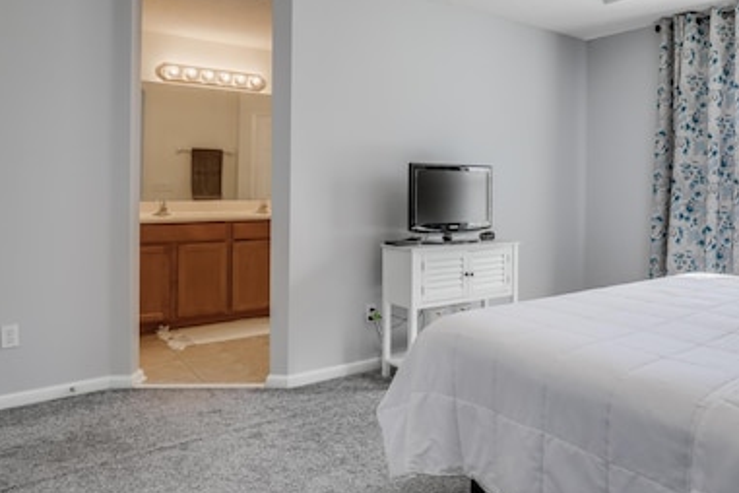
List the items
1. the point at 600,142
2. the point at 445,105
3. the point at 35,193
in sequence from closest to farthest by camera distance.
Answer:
1. the point at 35,193
2. the point at 445,105
3. the point at 600,142

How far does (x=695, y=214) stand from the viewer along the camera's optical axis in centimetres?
386

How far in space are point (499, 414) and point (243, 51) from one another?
15.8 feet

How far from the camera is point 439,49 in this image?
3.83 meters

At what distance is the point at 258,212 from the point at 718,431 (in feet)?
15.9

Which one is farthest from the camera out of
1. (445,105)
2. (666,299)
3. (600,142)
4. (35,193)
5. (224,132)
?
(224,132)

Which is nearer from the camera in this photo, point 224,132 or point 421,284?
point 421,284

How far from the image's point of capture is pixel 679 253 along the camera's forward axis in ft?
12.9

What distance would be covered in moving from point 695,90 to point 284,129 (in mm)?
2784

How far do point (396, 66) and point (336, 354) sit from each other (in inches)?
70.8

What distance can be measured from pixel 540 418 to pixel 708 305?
93cm

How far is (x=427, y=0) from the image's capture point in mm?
3741

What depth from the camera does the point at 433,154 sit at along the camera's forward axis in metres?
3.89

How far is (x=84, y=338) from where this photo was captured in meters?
3.42

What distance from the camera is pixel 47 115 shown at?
10.5ft

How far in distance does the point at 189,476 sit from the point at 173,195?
3.31 metres

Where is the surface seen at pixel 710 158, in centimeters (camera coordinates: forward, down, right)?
(366, -58, 227)

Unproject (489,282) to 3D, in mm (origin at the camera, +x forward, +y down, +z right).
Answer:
(3743, 221, 773)

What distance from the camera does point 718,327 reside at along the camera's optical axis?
1.70 m

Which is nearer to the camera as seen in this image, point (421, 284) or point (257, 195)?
point (421, 284)

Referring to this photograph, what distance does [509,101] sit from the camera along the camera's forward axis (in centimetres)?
422

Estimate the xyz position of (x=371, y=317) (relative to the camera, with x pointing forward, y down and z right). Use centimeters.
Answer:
(375, 42, 3)

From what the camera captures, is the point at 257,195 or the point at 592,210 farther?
the point at 257,195
